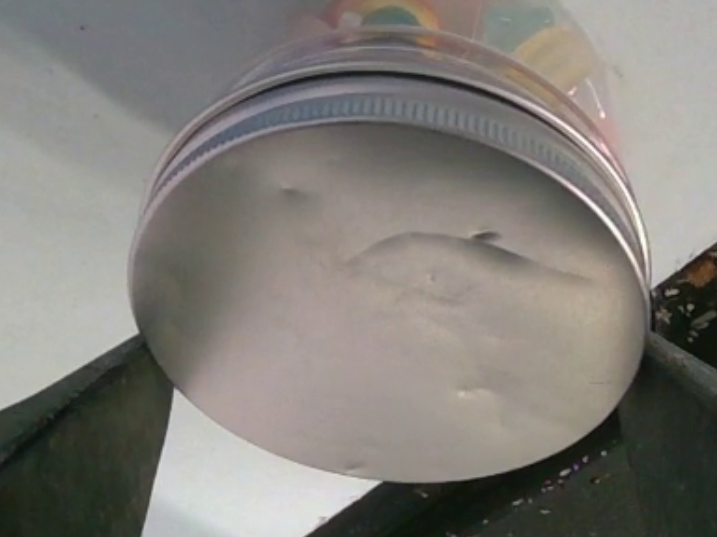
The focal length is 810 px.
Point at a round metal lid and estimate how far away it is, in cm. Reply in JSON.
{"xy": [393, 284], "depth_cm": 12.0}
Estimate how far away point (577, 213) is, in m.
0.110
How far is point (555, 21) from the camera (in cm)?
16.0
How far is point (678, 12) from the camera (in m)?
0.161
